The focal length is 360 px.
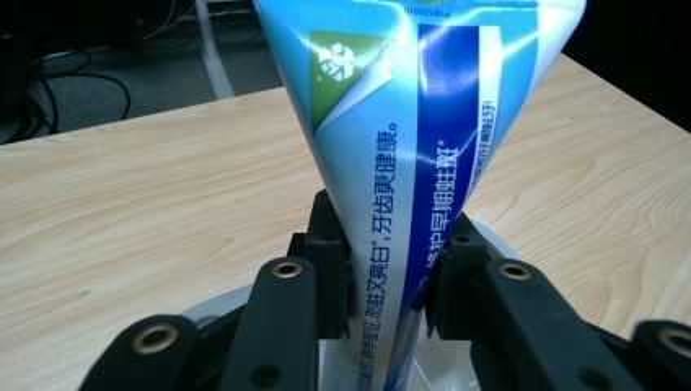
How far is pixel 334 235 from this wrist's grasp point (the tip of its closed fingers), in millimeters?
36

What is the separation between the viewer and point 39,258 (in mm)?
249

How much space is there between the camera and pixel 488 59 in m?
0.063

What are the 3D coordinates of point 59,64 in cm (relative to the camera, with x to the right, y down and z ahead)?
(-116.3, -53.5, 142.4)

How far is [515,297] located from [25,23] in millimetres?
1915

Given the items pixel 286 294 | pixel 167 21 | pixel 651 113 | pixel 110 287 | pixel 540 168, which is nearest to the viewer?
pixel 286 294

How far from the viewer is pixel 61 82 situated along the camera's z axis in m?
1.355

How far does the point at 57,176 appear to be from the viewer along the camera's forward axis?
294mm

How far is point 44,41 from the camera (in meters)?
1.471

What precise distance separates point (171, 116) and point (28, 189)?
0.131 meters

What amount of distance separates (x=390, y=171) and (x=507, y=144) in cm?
35.2

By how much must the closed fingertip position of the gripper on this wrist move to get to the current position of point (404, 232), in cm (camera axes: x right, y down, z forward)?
(0.3, 0.0, -4.0)

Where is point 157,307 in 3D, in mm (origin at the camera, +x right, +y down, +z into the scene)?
(-126, 74, 235)

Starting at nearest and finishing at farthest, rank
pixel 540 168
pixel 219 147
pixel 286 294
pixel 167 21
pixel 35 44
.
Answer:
pixel 286 294, pixel 219 147, pixel 540 168, pixel 35 44, pixel 167 21

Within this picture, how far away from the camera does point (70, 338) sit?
0.218m

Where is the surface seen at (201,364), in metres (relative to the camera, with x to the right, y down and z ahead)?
(-0.025, 0.029, 0.061)

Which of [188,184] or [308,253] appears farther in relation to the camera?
[188,184]

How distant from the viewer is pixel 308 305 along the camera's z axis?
0.203 ft

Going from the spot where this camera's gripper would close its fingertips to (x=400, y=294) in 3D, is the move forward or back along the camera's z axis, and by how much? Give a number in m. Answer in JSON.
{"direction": "back", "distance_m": 0.032}

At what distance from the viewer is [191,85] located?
1.427 m

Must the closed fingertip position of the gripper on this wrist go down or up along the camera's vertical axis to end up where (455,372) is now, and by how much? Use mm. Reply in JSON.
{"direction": "down", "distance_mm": 104}

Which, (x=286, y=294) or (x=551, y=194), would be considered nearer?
(x=286, y=294)

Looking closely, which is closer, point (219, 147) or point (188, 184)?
point (188, 184)

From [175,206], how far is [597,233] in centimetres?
36.3

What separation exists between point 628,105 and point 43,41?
1.991 metres

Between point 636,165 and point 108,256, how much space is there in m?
0.503

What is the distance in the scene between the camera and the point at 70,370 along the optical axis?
0.680ft
